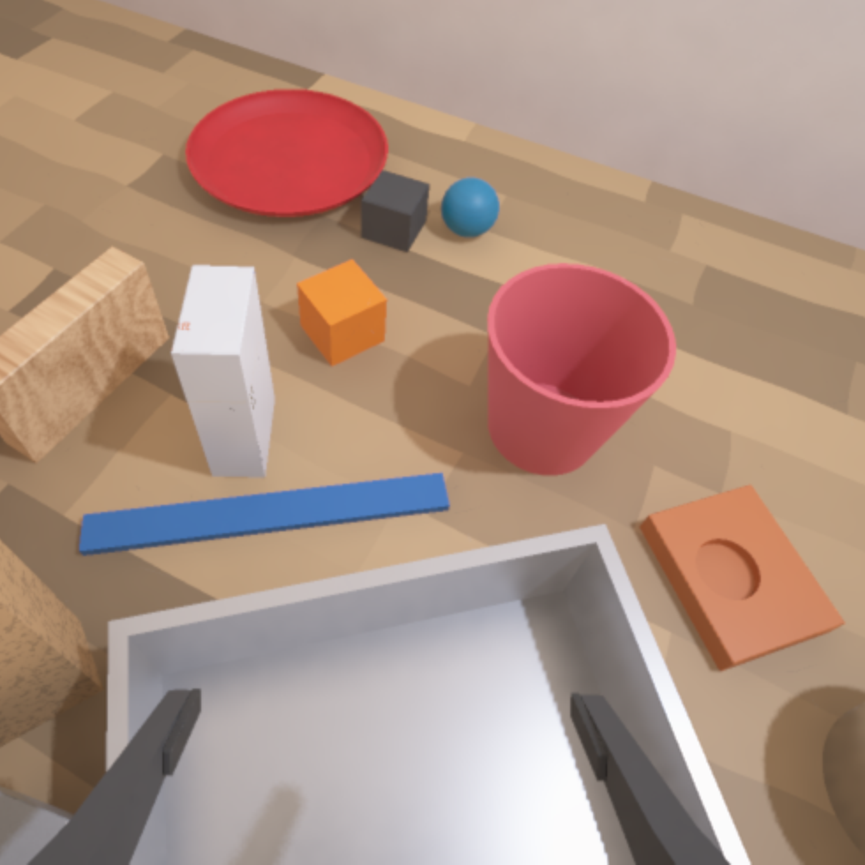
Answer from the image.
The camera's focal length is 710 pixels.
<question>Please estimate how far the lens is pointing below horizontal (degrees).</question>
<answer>58</answer>
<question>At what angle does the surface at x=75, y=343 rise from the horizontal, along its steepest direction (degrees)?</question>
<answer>90</answer>
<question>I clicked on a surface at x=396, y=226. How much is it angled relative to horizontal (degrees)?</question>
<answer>90</answer>
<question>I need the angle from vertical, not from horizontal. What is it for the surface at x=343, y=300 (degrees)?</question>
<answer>90</answer>
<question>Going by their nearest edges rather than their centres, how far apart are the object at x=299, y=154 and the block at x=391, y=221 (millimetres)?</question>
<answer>10</answer>
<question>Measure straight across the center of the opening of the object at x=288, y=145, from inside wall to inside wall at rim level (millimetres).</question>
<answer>143</answer>
